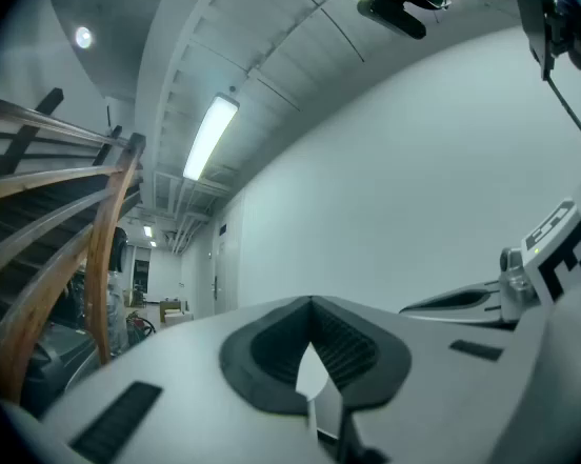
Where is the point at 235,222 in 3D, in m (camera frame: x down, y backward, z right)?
(-0.101, -1.747, -0.615)

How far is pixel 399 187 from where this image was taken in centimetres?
53.9

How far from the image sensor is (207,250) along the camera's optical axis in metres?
2.479

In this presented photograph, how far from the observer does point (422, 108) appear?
45.6 centimetres

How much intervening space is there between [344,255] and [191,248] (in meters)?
4.067

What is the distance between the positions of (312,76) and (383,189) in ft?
3.538

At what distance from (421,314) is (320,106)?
1354 millimetres

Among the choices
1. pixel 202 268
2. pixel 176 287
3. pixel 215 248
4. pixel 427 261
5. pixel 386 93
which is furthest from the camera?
pixel 176 287

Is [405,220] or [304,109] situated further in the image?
[304,109]

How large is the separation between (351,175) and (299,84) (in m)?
0.940

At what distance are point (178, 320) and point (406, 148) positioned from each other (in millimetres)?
4276

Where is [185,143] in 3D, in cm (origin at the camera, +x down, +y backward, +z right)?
(-94.4, -146.9, -117.3)

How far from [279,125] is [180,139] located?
3.541ft

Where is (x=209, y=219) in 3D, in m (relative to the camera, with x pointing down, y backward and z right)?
(-0.209, -2.679, -1.411)

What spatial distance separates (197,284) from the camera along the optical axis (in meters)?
2.917

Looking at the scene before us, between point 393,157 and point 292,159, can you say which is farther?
point 292,159

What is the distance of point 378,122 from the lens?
0.630m

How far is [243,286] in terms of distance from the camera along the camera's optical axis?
136.9 cm

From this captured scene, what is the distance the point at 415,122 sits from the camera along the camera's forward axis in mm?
488

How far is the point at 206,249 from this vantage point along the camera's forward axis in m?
2.535

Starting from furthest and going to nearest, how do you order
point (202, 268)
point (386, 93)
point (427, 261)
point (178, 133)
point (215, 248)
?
point (202, 268) > point (215, 248) > point (178, 133) > point (386, 93) > point (427, 261)

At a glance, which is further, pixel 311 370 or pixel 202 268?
pixel 202 268

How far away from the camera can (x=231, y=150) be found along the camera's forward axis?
64.83 inches
